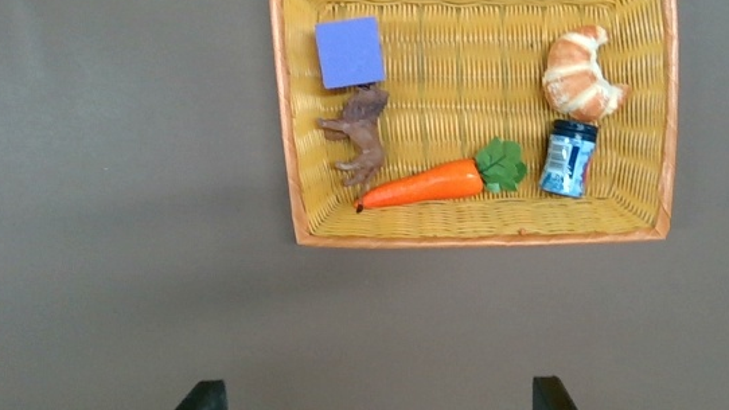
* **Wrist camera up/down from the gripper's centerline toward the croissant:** up
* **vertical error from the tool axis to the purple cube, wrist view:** up 16.7 centimeters
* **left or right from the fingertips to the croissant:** right
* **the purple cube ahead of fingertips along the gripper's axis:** 35.5 centimeters
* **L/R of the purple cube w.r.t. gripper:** left
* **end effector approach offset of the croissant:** 37.9 centimeters
